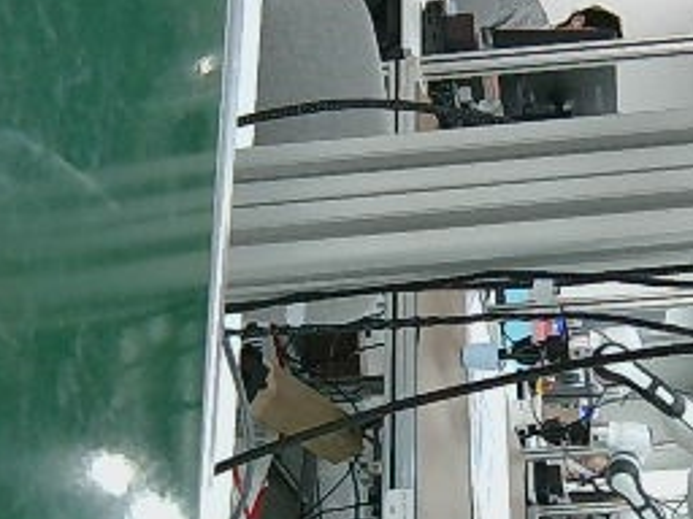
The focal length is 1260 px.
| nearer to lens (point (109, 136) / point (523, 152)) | point (109, 136) |
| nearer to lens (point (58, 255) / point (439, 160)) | point (58, 255) |
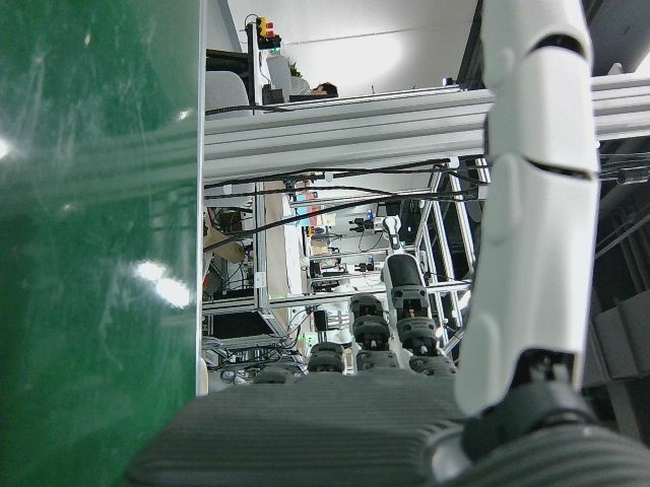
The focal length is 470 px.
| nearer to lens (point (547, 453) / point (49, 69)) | point (547, 453) |
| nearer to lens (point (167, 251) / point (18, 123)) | point (18, 123) |
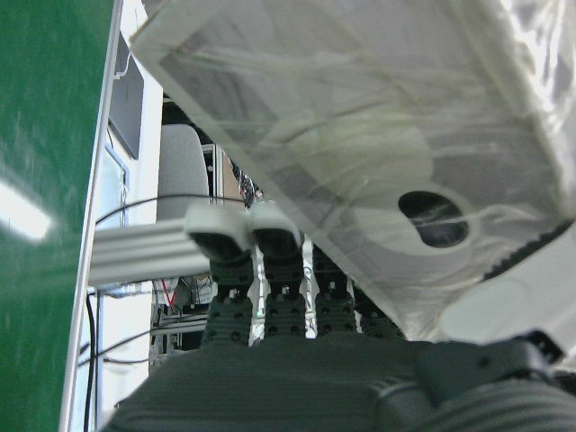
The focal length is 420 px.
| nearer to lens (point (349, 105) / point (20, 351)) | point (349, 105) |
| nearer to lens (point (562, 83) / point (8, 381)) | point (562, 83) |
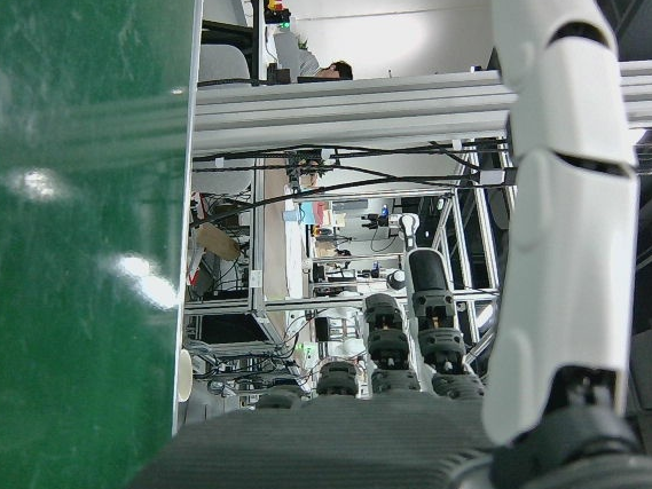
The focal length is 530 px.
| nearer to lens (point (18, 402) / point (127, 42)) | point (18, 402) |
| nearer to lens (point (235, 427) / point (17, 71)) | point (235, 427) |
